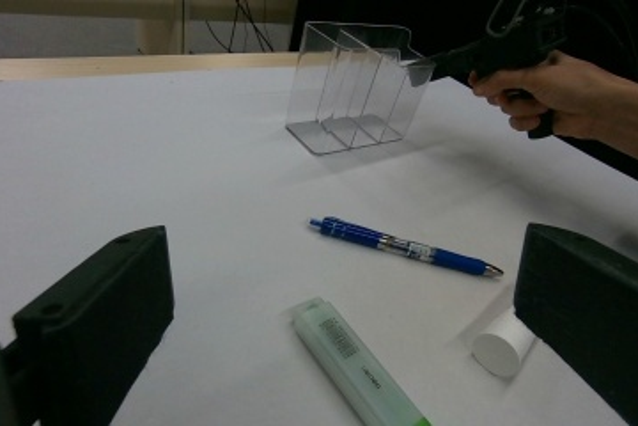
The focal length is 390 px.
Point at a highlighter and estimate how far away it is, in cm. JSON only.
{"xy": [378, 398], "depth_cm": 18.2}
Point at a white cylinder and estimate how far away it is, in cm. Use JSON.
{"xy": [502, 343], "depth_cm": 21.4}
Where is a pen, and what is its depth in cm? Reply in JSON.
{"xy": [334, 226], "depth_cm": 28.0}
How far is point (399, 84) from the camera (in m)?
0.365
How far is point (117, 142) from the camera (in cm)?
31.0
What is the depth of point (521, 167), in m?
0.447
